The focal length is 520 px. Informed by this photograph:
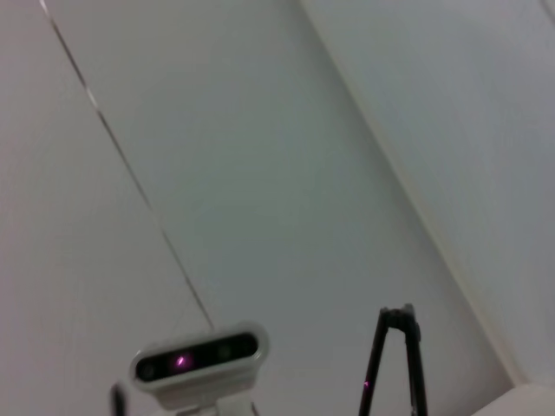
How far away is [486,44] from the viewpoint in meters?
0.526

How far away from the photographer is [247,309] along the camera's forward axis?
2.259 feet

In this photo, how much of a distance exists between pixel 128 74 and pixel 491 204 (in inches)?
19.05

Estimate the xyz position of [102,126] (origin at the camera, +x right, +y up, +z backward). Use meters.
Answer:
(-0.229, 0.106, -0.670)

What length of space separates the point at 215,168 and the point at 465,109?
0.318m

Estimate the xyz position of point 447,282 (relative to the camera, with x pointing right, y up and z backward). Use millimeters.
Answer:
(238, -105, -762)

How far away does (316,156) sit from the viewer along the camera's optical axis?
28.87 inches

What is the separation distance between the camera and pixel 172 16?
2.330ft

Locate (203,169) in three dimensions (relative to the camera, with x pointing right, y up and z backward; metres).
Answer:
(-0.106, 0.053, -0.694)

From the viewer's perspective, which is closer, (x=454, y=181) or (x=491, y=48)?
(x=491, y=48)

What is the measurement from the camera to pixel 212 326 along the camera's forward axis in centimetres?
67.4

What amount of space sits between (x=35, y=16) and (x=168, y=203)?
11.29 inches

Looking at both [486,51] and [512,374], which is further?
[512,374]

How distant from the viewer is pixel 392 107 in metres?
0.715

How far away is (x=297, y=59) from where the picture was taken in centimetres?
74.5

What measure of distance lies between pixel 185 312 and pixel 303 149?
27.0 centimetres

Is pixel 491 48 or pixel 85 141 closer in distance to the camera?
pixel 491 48

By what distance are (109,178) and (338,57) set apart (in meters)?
0.358

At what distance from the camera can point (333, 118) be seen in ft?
2.449

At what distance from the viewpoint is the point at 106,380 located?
0.642 metres

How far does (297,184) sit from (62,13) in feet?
1.223
